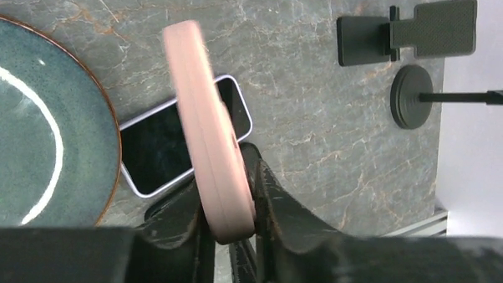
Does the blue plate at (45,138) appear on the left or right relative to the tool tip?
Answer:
left
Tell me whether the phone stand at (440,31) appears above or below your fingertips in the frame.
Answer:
above
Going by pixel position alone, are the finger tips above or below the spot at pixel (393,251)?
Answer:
above
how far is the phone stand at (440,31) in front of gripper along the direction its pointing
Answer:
27.0 centimetres
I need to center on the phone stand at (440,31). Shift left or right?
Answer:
right
